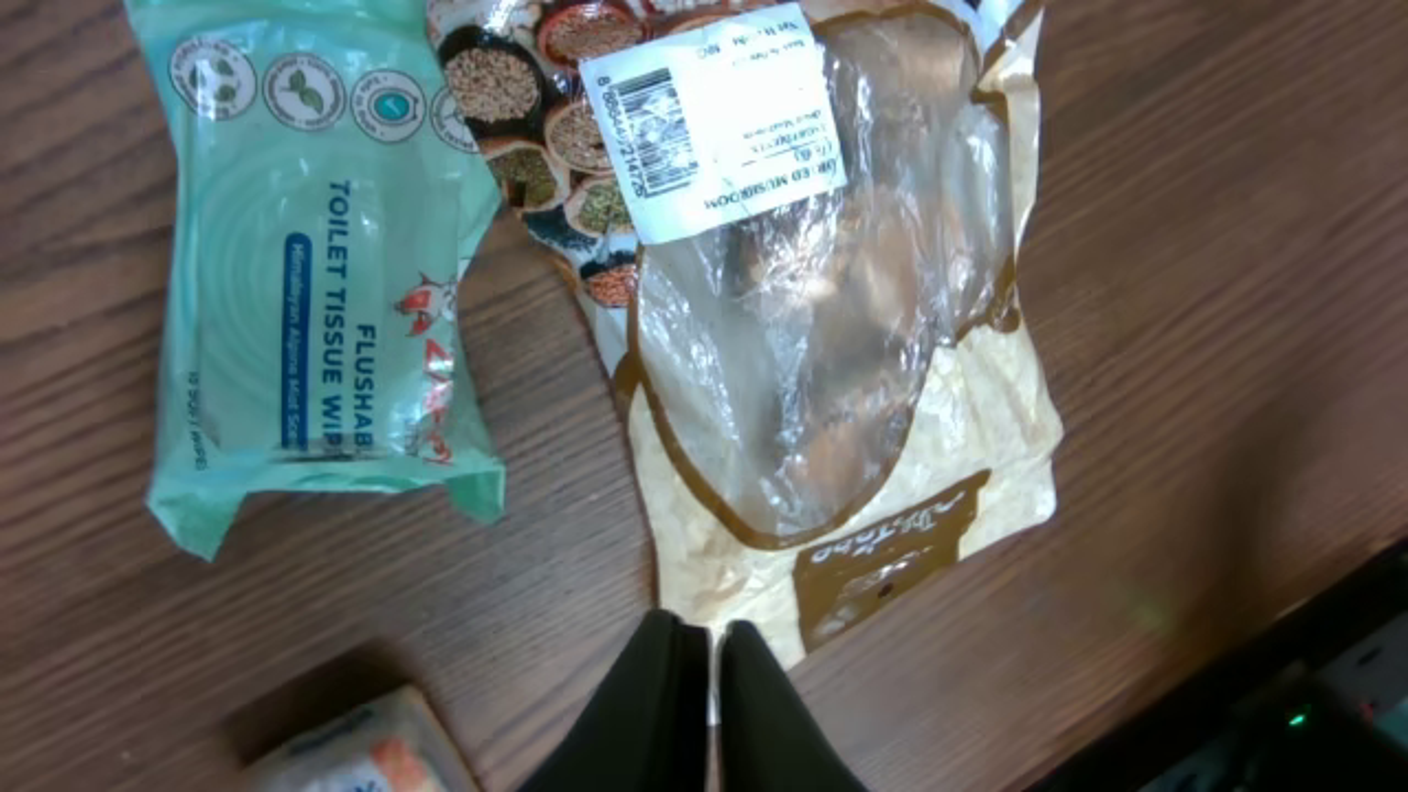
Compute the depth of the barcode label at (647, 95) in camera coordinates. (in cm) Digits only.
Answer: 14.4
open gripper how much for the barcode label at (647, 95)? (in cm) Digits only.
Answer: 1.1
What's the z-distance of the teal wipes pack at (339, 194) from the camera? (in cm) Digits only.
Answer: 14.2
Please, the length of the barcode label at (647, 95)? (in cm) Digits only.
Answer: 2.3
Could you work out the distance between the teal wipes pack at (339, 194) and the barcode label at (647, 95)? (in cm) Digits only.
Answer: 6.5
